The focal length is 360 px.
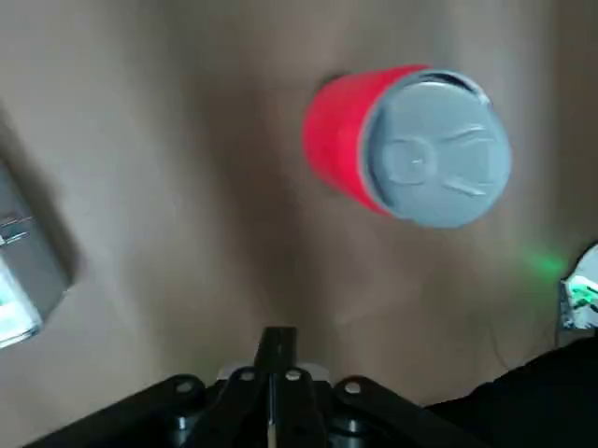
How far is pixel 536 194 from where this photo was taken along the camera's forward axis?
71.9 cm

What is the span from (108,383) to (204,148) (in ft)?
1.42

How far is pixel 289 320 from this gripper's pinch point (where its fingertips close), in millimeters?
525

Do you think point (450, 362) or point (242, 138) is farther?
point (450, 362)

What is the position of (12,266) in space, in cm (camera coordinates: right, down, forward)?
(-33.9, 4.4, 42.2)

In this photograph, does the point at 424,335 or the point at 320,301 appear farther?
the point at 424,335

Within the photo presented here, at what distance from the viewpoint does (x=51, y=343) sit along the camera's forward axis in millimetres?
569

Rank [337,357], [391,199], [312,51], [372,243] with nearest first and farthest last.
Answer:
1. [391,199]
2. [312,51]
3. [372,243]
4. [337,357]

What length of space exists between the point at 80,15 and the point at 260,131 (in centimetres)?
26.4

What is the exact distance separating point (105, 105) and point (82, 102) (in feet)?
0.09

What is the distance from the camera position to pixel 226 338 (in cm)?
64.6

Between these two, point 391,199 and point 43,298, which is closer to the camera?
point 391,199

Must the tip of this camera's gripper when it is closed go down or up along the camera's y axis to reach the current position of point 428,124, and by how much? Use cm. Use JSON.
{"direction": "up", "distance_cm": 16.7}

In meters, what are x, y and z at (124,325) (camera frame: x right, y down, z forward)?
(-0.288, 0.158, 0.590)

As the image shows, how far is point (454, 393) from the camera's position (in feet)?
2.77

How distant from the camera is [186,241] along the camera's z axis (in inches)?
22.55

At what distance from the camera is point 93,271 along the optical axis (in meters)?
0.55

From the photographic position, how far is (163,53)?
484 millimetres

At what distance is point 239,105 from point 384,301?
0.45 meters

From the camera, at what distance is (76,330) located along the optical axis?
573mm

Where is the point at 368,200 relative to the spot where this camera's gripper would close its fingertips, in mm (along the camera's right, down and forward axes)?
(86, -84, 260)

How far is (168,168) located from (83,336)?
0.31 metres

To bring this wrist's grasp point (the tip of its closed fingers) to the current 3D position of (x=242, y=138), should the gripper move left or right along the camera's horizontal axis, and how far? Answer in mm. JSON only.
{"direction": "left", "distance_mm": 79}

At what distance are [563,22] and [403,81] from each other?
0.46 metres

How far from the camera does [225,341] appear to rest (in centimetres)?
64.7

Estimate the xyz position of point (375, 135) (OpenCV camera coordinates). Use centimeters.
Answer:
(8.0, -10.1, 38.9)

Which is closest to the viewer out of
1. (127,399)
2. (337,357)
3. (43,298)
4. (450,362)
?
(127,399)
